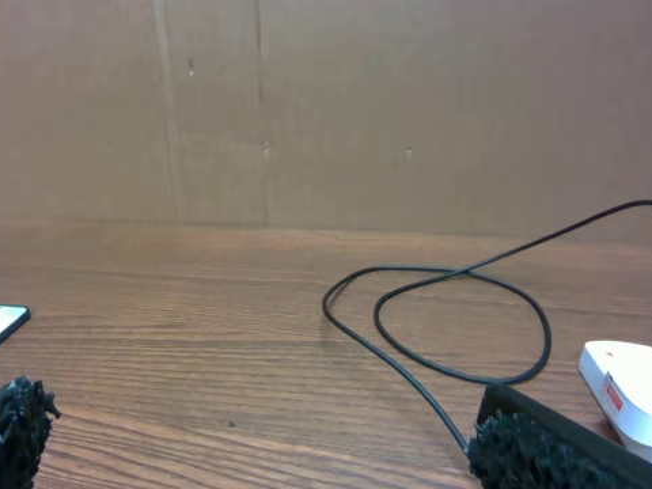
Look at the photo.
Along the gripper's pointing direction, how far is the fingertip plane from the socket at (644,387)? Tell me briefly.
Something like 14 centimetres.

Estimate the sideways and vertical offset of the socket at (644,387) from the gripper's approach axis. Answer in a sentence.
Go 23 centimetres to the right and 12 centimetres down.

